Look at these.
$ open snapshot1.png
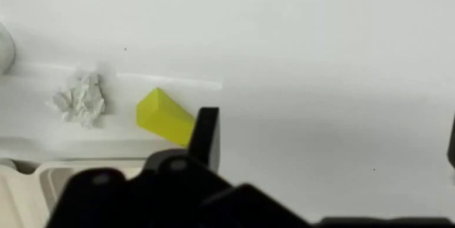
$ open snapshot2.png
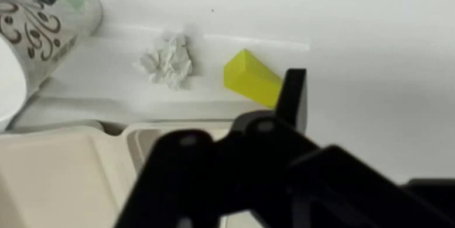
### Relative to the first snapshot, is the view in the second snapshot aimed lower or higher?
lower

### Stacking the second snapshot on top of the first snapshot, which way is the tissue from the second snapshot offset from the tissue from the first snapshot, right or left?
right

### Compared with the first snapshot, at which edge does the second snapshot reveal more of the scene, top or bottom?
bottom

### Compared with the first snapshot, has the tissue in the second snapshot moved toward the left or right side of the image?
right

